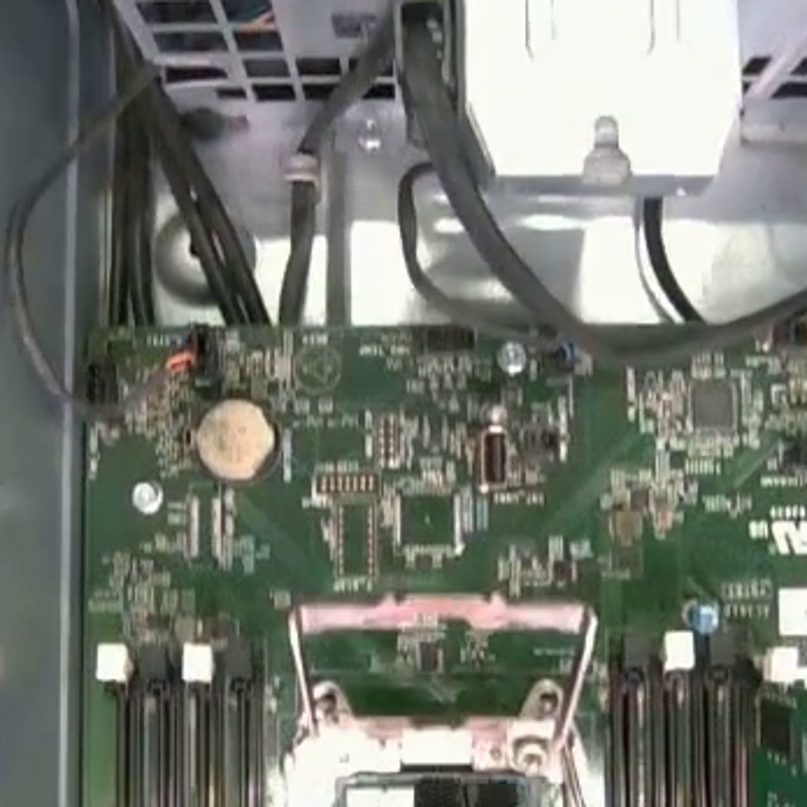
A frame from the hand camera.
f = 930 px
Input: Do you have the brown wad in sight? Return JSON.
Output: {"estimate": false}
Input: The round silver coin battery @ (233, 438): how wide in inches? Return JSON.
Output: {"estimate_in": 0.8}
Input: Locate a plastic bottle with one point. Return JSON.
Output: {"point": null}
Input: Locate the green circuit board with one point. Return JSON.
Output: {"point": [440, 450]}
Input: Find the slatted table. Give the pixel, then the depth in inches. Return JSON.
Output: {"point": null, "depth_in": null}
